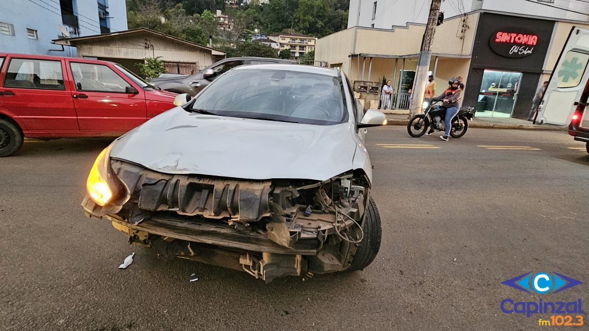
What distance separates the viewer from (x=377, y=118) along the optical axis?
3.34 meters

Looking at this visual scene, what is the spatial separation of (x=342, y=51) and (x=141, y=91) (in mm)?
17739

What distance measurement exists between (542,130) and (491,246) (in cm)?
1323

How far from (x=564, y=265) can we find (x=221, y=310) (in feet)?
10.6

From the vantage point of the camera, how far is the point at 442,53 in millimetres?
15883

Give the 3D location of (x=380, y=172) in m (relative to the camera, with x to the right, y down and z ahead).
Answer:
(1.59, 0.13, 5.83)

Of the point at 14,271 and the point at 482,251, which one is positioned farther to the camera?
the point at 482,251

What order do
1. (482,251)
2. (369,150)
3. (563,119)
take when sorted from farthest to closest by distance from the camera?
(563,119), (369,150), (482,251)

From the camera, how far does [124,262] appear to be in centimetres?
270

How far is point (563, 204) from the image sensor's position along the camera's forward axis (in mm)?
4727

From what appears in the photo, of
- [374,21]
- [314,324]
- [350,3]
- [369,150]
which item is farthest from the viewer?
[350,3]

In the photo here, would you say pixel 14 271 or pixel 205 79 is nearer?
pixel 14 271

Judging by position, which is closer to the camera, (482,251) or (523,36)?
(482,251)

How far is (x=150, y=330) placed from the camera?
2.05 metres

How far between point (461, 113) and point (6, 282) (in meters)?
10.3

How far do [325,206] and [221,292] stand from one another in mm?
1080

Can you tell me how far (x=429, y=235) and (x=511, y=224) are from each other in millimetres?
1263

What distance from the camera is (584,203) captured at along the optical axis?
482 cm

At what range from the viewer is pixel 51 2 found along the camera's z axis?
2338 cm

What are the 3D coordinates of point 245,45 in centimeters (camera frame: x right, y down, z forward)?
(-822, -2020, 5344)

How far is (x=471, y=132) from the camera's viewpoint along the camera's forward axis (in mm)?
11820

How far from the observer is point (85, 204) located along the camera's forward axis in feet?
7.04

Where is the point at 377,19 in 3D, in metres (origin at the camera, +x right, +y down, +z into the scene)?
(7.18, -12.71, 27.64)
